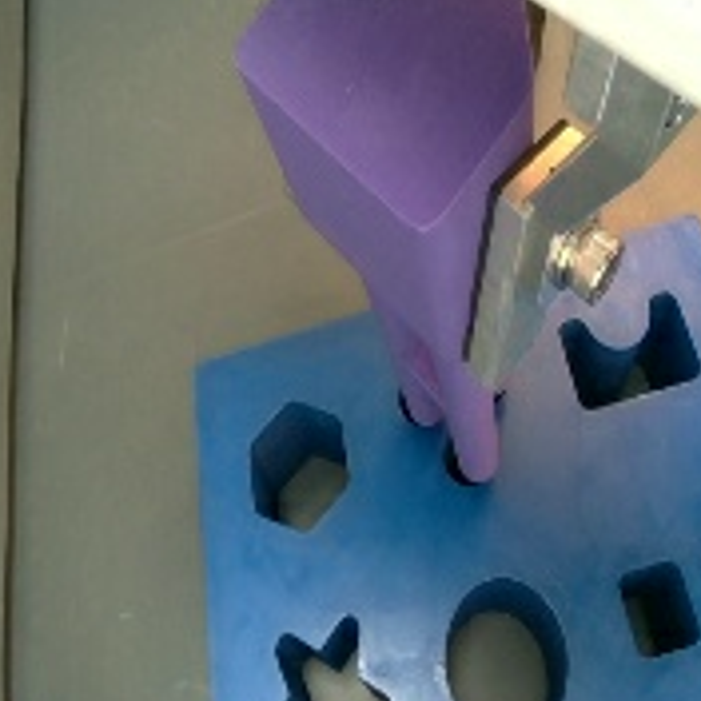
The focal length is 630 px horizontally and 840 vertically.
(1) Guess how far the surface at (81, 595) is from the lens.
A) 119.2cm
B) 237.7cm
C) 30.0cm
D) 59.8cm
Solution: C) 30.0cm
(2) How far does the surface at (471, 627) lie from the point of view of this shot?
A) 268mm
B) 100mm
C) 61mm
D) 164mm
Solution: A) 268mm
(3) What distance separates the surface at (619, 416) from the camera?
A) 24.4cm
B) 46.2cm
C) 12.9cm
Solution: A) 24.4cm
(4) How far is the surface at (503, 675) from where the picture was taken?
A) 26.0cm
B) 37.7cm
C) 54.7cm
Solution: A) 26.0cm
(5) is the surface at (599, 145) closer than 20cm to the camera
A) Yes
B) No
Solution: A) Yes
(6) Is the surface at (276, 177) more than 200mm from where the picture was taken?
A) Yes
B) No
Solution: A) Yes
